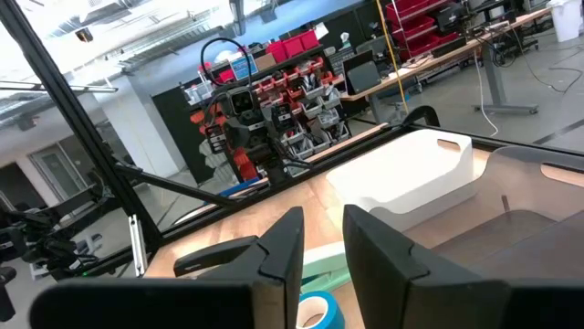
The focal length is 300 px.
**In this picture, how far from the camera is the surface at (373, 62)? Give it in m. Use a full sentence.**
Seen from the camera, the surface at (373, 62) lies at a depth of 2.46 meters.

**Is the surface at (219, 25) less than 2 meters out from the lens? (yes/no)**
No.

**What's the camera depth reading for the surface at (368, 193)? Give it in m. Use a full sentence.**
The estimated depth of the surface at (368, 193) from the camera is 0.46 meters.

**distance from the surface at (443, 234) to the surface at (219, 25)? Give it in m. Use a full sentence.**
The estimated distance from the surface at (219, 25) to the surface at (443, 234) is 5.06 meters.

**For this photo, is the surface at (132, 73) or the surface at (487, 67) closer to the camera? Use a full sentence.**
Of the surface at (132, 73) and the surface at (487, 67), the camera is closer to the surface at (487, 67).

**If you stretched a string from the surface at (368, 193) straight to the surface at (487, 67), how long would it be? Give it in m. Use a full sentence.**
Going straight from the surface at (368, 193) to the surface at (487, 67) covers 3.21 meters.

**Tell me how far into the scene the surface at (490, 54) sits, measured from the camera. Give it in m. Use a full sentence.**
The surface at (490, 54) sits 2.82 meters from the camera.

